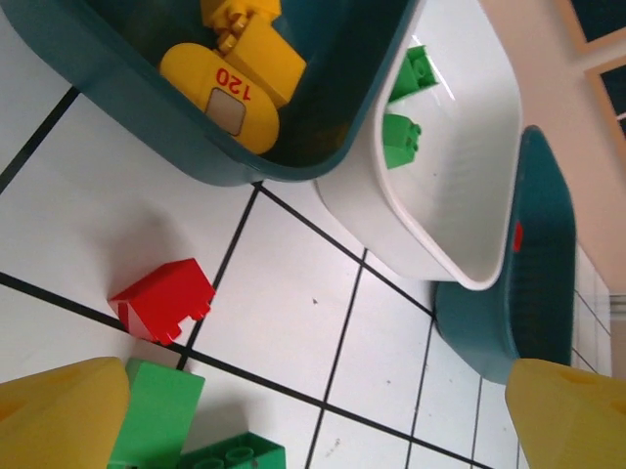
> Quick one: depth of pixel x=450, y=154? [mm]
The depth of pixel x=450, y=154 is 382 mm.
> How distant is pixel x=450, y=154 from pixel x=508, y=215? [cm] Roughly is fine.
Between pixel x=508, y=215 and pixel x=450, y=154, the distance is 10 cm.
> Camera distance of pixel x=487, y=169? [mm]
In this image, the depth of pixel x=487, y=169 is roughly 347 mm.
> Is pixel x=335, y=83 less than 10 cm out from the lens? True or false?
false
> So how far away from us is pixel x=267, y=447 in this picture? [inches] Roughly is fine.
The depth of pixel x=267, y=447 is 7 in.
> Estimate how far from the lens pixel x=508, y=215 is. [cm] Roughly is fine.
From the viewpoint of this photo, pixel x=508, y=215 is 31 cm away.
